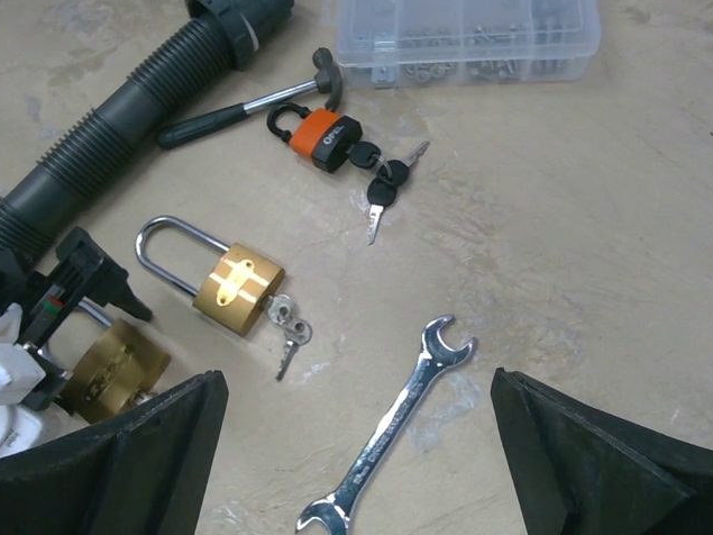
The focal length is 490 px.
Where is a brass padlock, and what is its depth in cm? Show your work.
Pixel: (124, 363)
Endpoints: (76, 410), (130, 324)
Apparent size = sqrt((130 - 76)**2 + (410 - 324)**2) = 102 px
Real size ~ 6.7 cm
Depth = focal length * real size / apparent size = 490 * 6.7 / 102 = 32.2 cm
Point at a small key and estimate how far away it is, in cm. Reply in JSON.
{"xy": [382, 191], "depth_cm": 37.8}
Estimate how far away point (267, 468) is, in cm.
32.0
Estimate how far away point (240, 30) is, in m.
0.406
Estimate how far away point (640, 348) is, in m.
0.318
